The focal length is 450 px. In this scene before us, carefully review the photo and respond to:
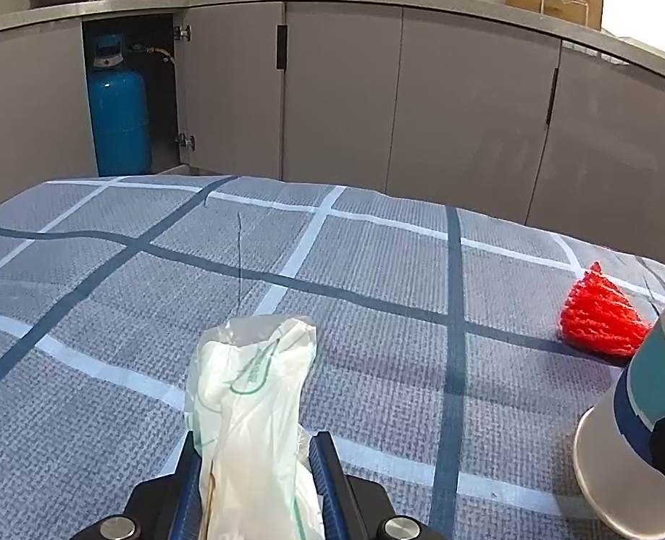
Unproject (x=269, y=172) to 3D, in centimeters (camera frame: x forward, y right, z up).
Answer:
(155.9, -21.6, 34.9)

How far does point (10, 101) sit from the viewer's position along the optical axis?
3.214 feet

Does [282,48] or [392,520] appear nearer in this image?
[392,520]

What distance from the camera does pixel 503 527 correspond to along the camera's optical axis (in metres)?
0.143

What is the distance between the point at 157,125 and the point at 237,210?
156.5 cm

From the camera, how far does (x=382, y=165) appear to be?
1.330 meters

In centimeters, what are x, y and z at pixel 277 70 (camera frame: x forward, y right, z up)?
(135.8, -15.3, 65.8)

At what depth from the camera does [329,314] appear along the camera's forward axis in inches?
9.70

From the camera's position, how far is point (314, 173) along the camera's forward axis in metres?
1.472

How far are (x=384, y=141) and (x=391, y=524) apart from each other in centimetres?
130.3

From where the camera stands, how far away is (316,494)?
8.6 centimetres

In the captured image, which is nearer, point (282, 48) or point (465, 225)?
point (465, 225)

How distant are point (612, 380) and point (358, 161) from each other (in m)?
1.217

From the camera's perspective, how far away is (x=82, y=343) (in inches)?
7.79

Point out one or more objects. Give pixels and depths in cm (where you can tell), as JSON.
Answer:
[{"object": "crumpled clear plastic bag", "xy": [254, 511]}, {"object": "blue checked cloth", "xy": [37, 366], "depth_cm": 17.9}, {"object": "blue gas cylinder", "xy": [118, 120], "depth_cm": 144.5}]

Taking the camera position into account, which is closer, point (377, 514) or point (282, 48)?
point (377, 514)

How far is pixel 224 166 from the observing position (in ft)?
5.407

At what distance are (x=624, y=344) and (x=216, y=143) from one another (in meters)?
1.610
